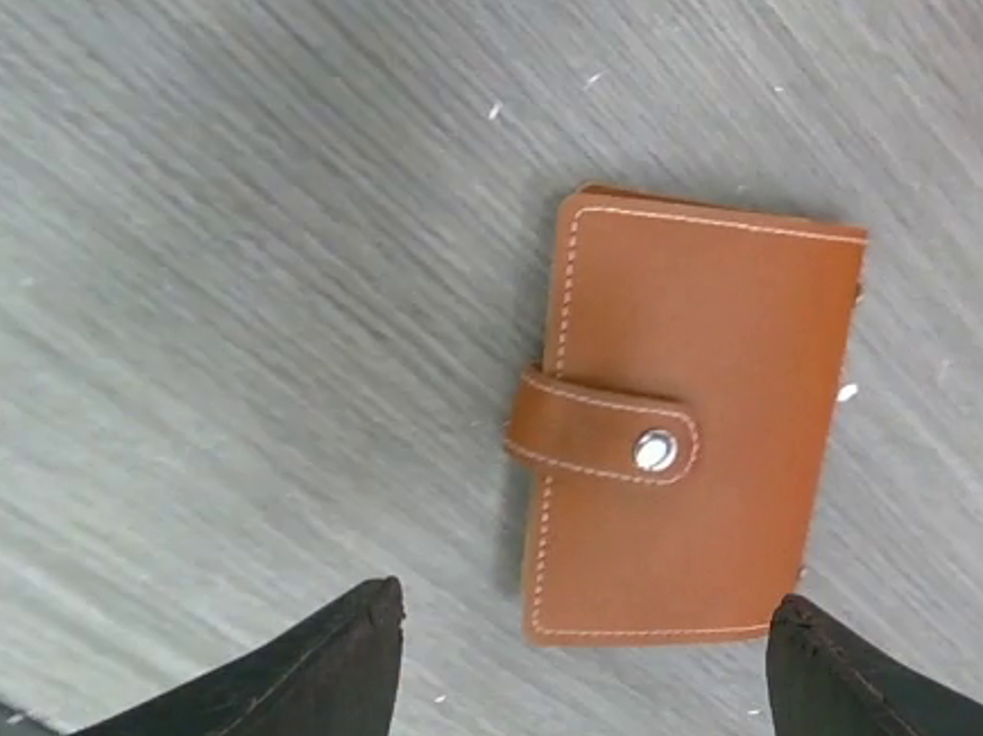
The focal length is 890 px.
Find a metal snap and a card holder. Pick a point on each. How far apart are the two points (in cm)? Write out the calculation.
Metal snap: pixel (655, 447), depth ~ 19.9 cm
Card holder: pixel (676, 406), depth ~ 19.8 cm
Offset in the image plane ~ 1.0 cm
Depth offset = 19.9 - 19.8 = 0.1 cm
Distance = sqrt(offset in the image plane**2 + depth offset**2) = sqrt(1.0**2 + 0.1**2) = 1.0 cm
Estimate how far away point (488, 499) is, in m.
0.218
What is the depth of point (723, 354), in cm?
20.1
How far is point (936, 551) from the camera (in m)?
0.261
